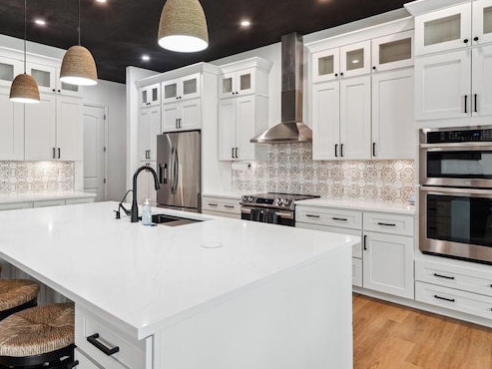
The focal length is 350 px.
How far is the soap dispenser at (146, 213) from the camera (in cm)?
228.1
